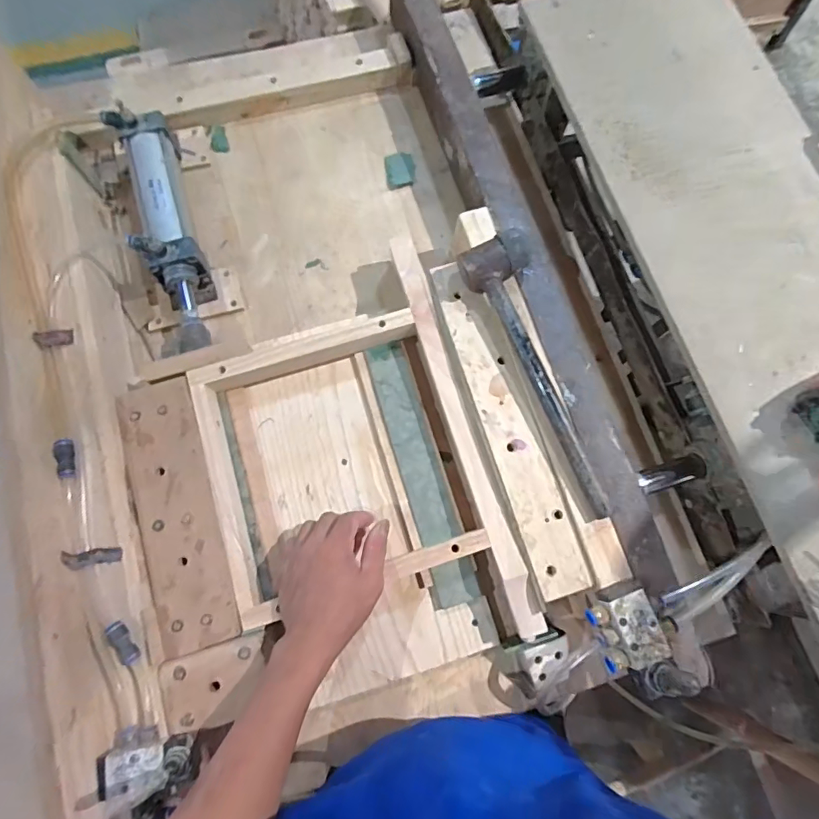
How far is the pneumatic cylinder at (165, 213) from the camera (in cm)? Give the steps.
Edges: (119, 103), (182, 352)
Real size parallel to the image plane ≈ 32.6 cm
Size in pixels = √((182 − 119)² + (352 − 103)²) = 257 px
Focal length ≈ 500 px
Depth = focal length × real size ÷ size in pixels = 500 × 32.6 ÷ 257 = 63.4 cm
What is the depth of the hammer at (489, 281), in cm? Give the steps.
Edges: (478, 246), (610, 512)
Real size parallel to the image plane ≈ 32.6 cm
Size in pixels = √((610 − 478)² + (512 − 246)²) = 297 px
Depth = focal length × real size ÷ size in pixels = 500 × 32.6 ÷ 297 = 54.9 cm
